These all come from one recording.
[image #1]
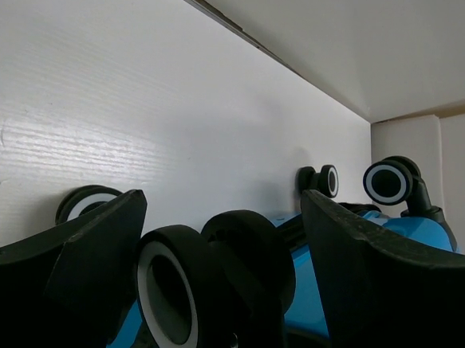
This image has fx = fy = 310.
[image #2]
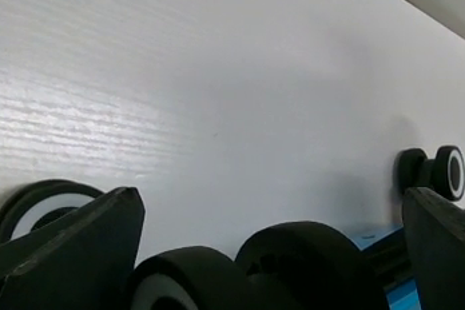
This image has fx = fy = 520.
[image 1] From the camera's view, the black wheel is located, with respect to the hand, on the left.
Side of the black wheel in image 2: left.
